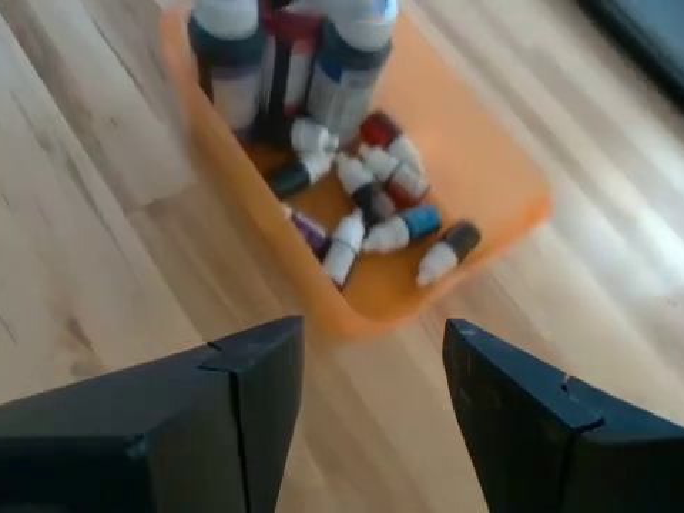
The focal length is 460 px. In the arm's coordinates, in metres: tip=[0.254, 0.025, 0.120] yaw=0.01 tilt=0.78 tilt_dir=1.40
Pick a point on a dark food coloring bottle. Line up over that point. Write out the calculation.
Dark food coloring bottle: pixel (224, 29)
Where the gripper would land: (311, 398)
Error right in the image ≈ -0.053 m
Error up in the image ≈ 0.143 m
Image right, in the arm's axes = (cos(yaw), sin(yaw)) = (cos(0.01), sin(0.01)) = (1.000, 0.010)
Image up, in the arm's axes = (-sin(yaw), cos(yaw)) = (-0.010, 1.000)
Move = error right * image right + error up * image up = -0.053 * (1.000, 0.010) + 0.143 * (-0.010, 1.000) = (-0.054, 0.142) m
Target = tip + move = (0.254, 0.025) + (-0.054, 0.142) = (0.200, 0.167) m
Distance to move = sqrt((-0.054)^2 + 0.142^2) = 0.152 m
Already lined up (within 0.02 m)? 0.152 >= 0.02, so no
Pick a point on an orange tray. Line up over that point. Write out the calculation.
Orange tray: pixel (490, 191)
Where the gripper would land: (311, 398)
Error right in the image ≈ 0.116 m
Error up in the image ≈ 0.134 m
Image right, in the arm's axes = (cos(yaw), sin(yaw)) = (cos(0.01), sin(0.01)) = (1.000, 0.010)
Image up, in the arm's axes = (-sin(yaw), cos(yaw)) = (-0.010, 1.000)
Move = error right * image right + error up * image up = 0.116 * (1.000, 0.010) + 0.134 * (-0.010, 1.000) = (0.115, 0.135) m
Target = tip + move = (0.254, 0.025) + (0.115, 0.135) = (0.369, 0.160) m
Distance to move = sqrt(0.115^2 + 0.135^2) = 0.177 m
Already lined up (within 0.02 m)? 0.177 >= 0.02, so no
